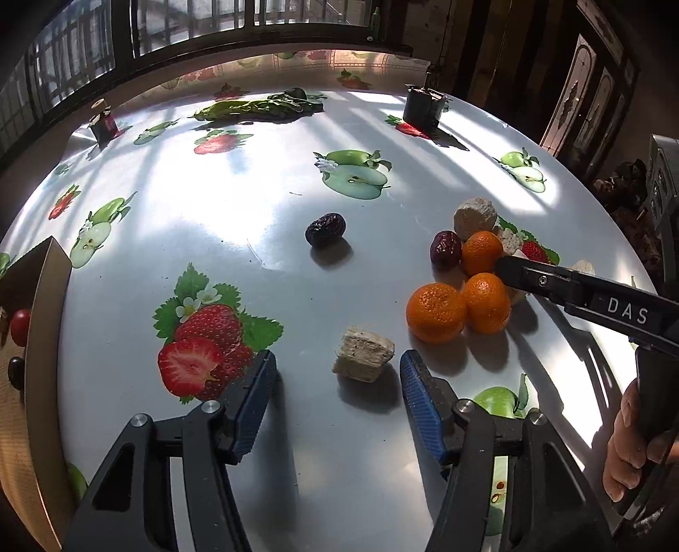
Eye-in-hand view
(1) Moving straight at a fixed speed, which of the dark date at (326, 229) or the beige chunk would take the camera fewer seconds to touch?
Solution: The beige chunk
(2) Nudge the dark date at (326, 229) a little rightward in the picture: are the red date at (446, 249) and the dark date at (326, 229) then closer together or further apart?
Solution: Closer together
(3) Suppose the red date at (446, 249) is dragged straight away from the dark date at (326, 229). Which way does it move in the camera's view, left or right?
Solution: Right
(4) If the photo were rotated 90 degrees clockwise, which would be further left: the beige chunk or the dark date at (326, 229)?
Solution: The beige chunk
(5) A curtain is raised over the photo from its bottom edge. Which of the beige chunk or the red date at (446, 249) gets covered first?
Solution: The beige chunk
